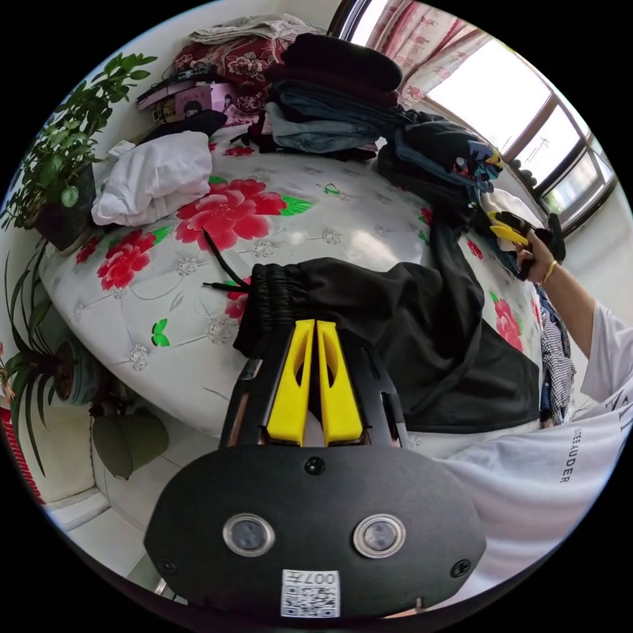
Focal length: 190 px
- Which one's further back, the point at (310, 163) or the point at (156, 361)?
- the point at (310, 163)
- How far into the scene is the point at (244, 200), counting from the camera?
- 27.8 cm
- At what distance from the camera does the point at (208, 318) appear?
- 20.0 cm
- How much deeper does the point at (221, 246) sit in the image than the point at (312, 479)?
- 19.6 cm
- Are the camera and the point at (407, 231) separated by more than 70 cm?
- no
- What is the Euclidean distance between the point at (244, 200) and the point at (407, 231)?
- 33.9 cm
